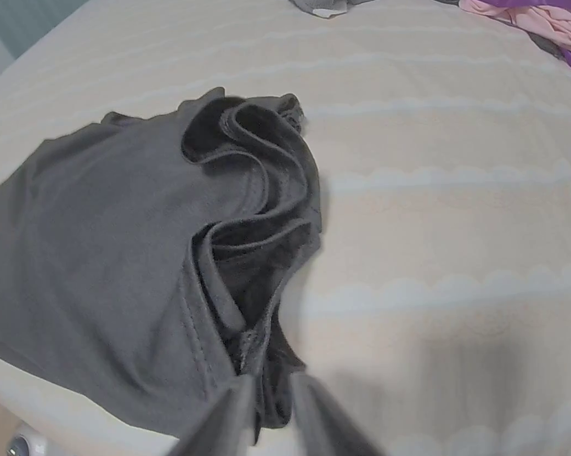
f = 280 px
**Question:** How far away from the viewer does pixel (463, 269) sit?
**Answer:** Its depth is about 14 centimeters.

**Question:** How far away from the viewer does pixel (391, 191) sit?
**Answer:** Its depth is about 17 centimeters.

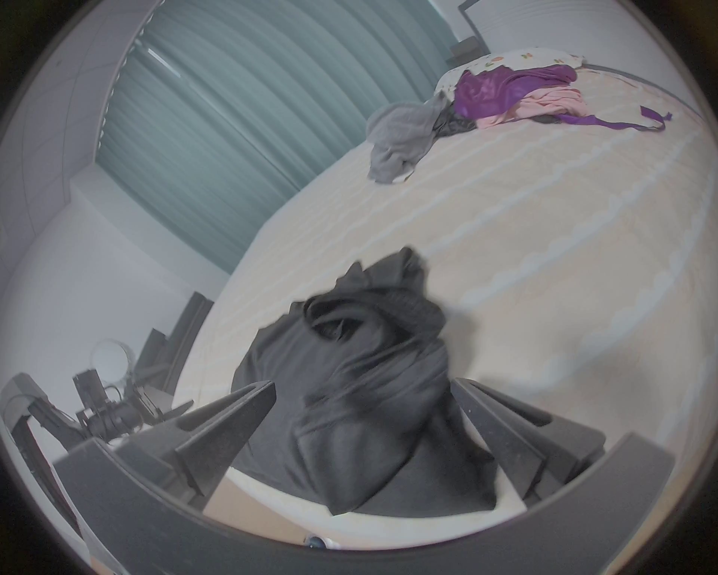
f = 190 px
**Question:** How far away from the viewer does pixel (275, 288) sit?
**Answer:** Its depth is about 41 centimeters.

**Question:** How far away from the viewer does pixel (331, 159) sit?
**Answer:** Its depth is about 134 centimeters.

